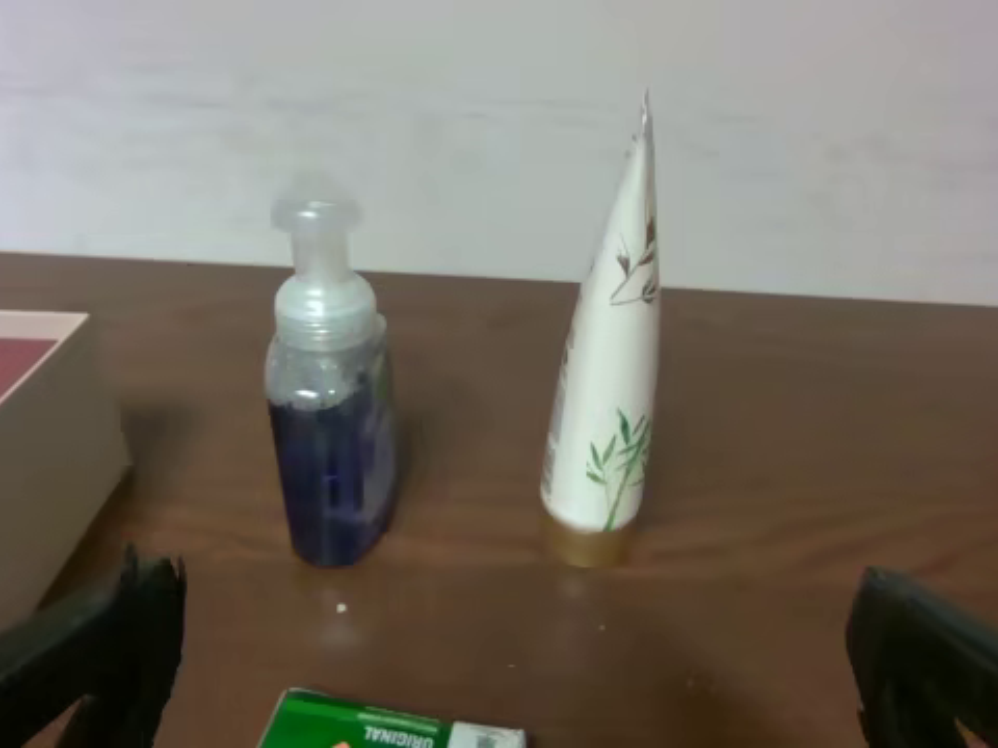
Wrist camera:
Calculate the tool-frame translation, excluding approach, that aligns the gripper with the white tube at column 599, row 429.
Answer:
34 mm right; 66 mm down
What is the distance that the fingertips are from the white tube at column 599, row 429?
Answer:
186 mm
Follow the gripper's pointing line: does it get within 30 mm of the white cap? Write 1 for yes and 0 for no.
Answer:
0
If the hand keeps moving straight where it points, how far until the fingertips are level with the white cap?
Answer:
186 mm
